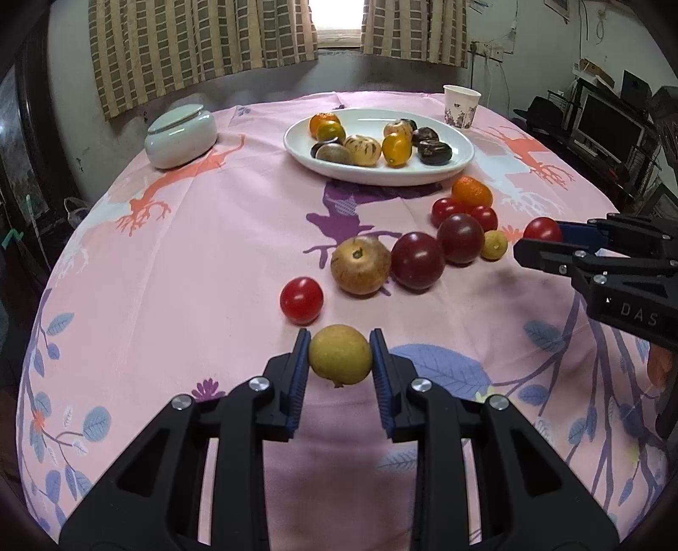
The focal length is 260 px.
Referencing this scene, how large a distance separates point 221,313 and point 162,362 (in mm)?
60

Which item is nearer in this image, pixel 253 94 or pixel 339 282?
pixel 339 282

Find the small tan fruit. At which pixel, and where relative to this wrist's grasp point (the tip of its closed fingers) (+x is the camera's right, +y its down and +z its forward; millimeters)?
[340,360], offset (1, 2, -31)

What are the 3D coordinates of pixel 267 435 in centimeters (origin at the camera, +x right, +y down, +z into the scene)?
(-2.2, 5.1, 6.6)

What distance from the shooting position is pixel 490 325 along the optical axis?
161 mm

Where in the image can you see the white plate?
[461,163]

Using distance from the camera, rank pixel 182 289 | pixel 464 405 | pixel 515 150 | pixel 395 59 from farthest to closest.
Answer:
pixel 395 59
pixel 515 150
pixel 182 289
pixel 464 405

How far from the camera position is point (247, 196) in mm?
270

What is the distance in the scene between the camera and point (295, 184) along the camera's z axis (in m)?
0.28

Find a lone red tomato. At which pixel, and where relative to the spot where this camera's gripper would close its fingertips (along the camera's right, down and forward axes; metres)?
[302, 300], offset (-0.022, -0.016, 0.027)

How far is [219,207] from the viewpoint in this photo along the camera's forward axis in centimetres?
25.9

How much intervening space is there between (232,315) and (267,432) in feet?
0.40

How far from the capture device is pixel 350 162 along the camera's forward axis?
261mm

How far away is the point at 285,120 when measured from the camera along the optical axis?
1.367ft

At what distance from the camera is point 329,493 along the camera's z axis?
9.8 cm

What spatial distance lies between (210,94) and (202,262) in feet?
3.22

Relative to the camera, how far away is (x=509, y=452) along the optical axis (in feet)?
0.14

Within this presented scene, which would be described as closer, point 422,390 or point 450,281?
point 422,390

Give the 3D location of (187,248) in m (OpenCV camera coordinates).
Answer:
(-0.144, -0.019, 0.218)

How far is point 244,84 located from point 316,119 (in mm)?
771
